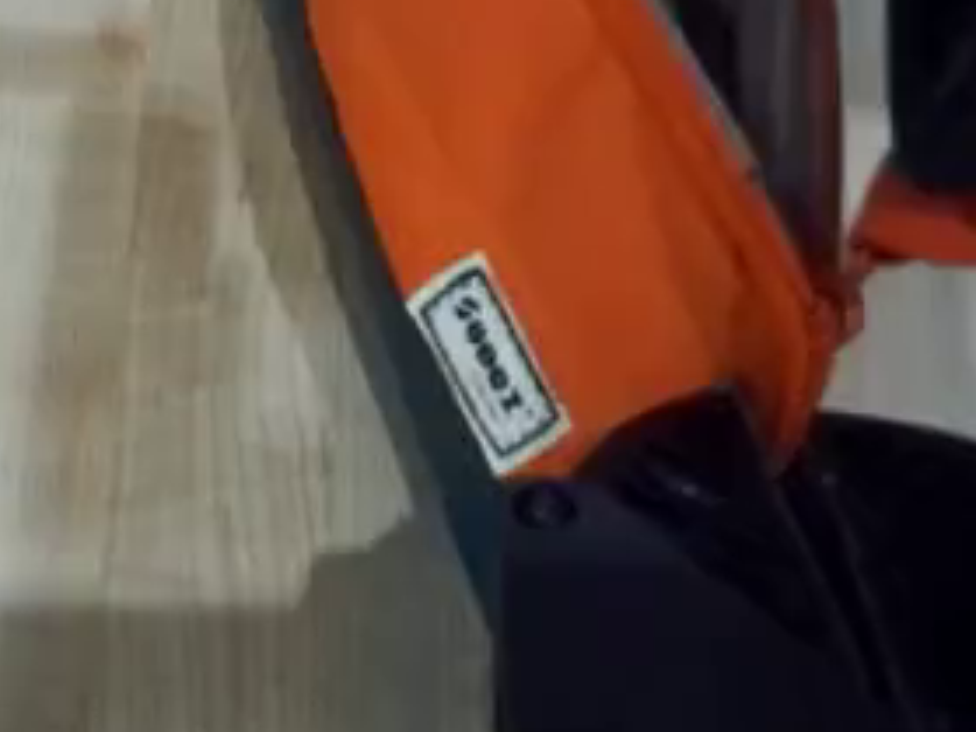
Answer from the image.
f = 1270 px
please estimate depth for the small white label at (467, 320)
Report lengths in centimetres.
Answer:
Somewhere near 21.2 cm.
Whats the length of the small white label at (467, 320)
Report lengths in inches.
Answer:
Roughly 1.3 in.
